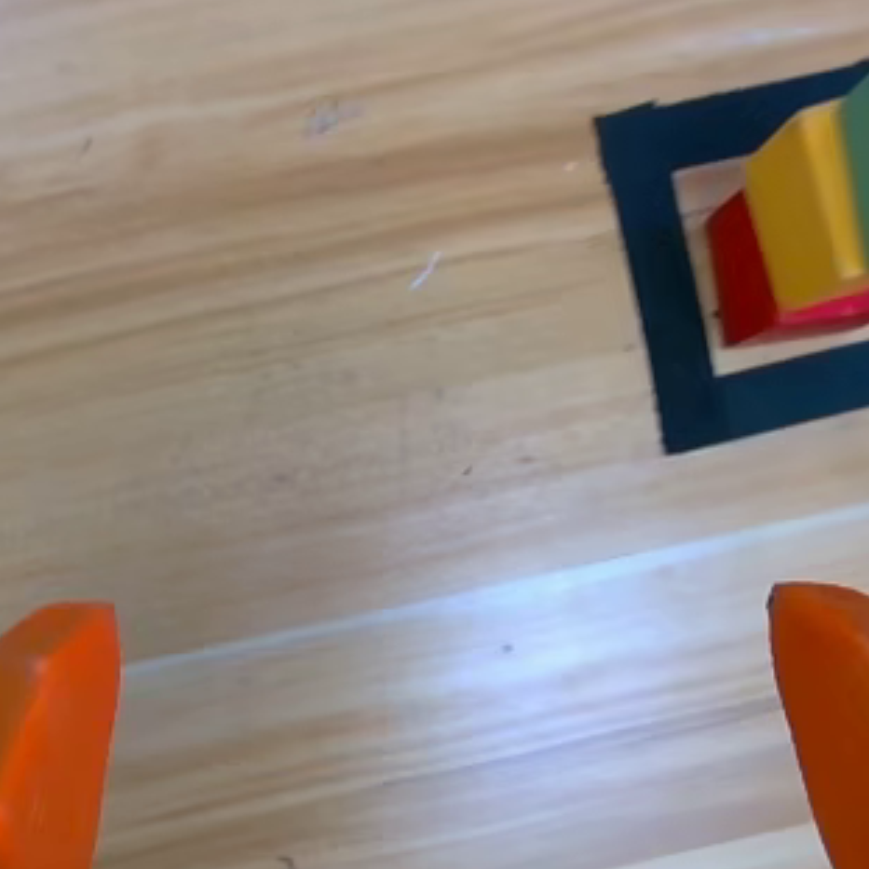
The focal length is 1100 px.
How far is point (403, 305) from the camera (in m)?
0.325
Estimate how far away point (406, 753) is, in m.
0.327
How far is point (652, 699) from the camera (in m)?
0.330
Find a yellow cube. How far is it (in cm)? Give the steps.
Position in the image: (803, 188)
Opposite edges: (786, 124), (842, 294)
Span in the image = sqrt((842 - 786)^2 + (294 - 124)^2) = 179 px
Actual span ≈ 4.2 cm
Depth = focal length * actual span / span in the image = 1100 * 4.2 / 179 = 25.8 cm
